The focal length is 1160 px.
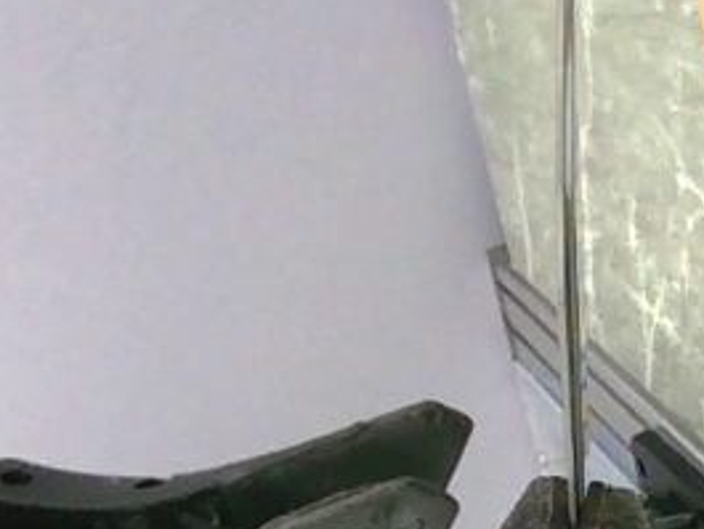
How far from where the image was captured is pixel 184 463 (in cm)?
67.7

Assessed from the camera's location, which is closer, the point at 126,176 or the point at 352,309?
the point at 126,176

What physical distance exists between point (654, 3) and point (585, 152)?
0.114m

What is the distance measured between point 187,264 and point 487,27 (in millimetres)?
205

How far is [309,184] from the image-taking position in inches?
25.39

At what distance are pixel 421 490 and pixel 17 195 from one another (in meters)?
0.429

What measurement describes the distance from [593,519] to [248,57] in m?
0.518

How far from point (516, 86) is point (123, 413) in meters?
0.281

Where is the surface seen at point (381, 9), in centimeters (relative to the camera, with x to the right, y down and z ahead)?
(1.8, -13.1, 62.3)

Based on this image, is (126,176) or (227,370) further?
(227,370)

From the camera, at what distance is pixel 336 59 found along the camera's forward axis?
62.6cm

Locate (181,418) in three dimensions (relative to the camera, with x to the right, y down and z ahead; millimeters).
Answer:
(-90, 86, 669)

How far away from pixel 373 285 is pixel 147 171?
0.443 feet

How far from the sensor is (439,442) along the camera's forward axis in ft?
0.857

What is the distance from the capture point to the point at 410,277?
0.677 metres

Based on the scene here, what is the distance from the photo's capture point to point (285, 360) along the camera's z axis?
0.674m

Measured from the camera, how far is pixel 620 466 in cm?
56.9

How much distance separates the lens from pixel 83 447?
2.165ft

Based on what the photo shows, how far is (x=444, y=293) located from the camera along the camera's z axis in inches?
27.00

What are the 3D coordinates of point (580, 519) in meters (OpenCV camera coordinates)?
(0.025, 0.028, 0.123)
